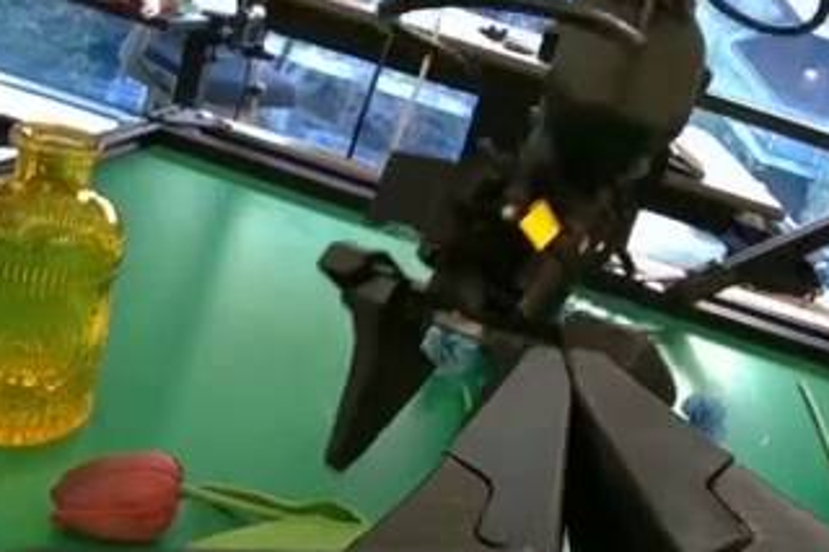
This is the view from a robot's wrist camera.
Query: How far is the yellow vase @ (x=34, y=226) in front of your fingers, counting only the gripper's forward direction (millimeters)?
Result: 211 millimeters or so.
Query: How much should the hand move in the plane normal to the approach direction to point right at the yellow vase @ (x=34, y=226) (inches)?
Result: The sideways and vertical offset from the gripper's axis to the yellow vase @ (x=34, y=226) is 7.4 inches to the left and 2.0 inches down.
